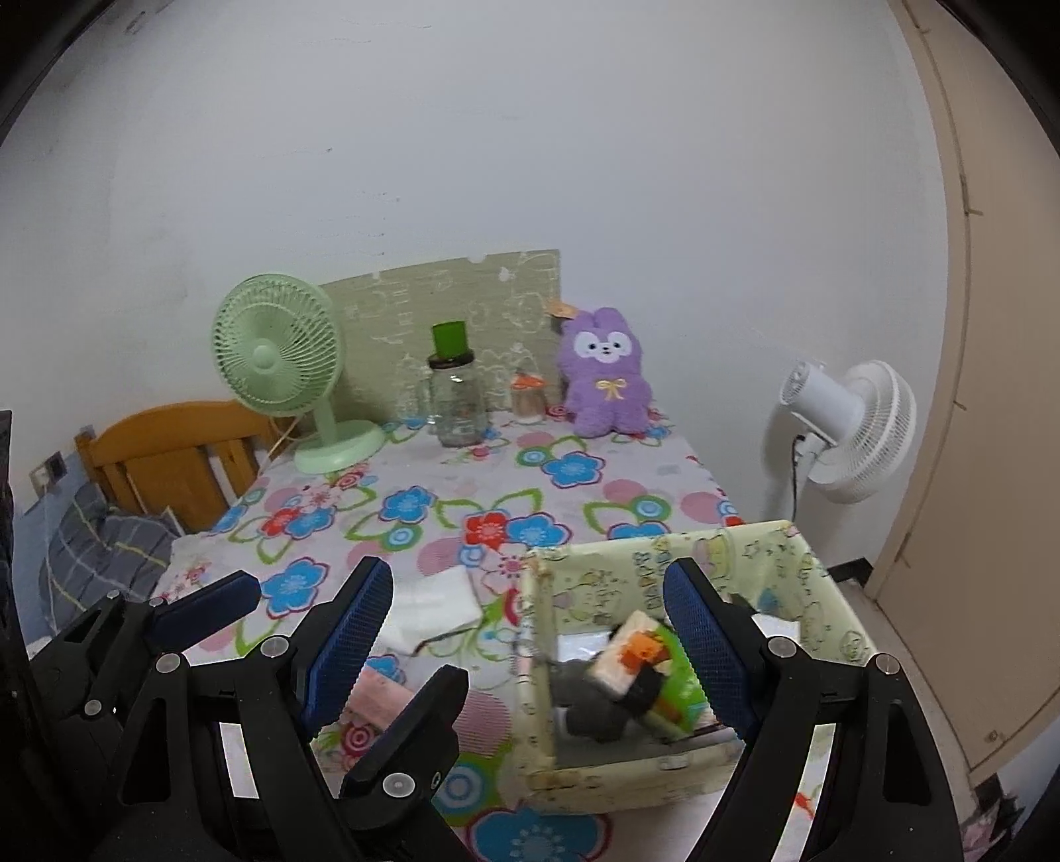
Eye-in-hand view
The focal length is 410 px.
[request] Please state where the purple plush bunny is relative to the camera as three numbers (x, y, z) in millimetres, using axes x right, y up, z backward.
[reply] [122, 90, -591]
